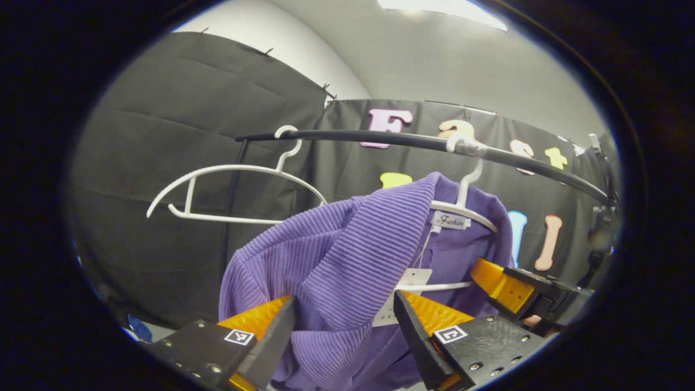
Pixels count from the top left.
I'm trying to figure out if the spot at (295, 209) or the spot at (437, 307) is closer to the camera. Which? The spot at (437, 307).
I'm trying to figure out if the spot at (284, 149) or the spot at (251, 290) is closer to the camera. Which? The spot at (251, 290).
I'm trying to figure out if the spot at (289, 119) or the spot at (185, 221) is closer to the camera. Which? The spot at (185, 221).
Not the pixel distance, the real one: how far is the spot at (289, 119) from the spot at (185, 221) (millimeters)? No need to be exact. Spell it out. Eight hundred fifty-nine millimetres.
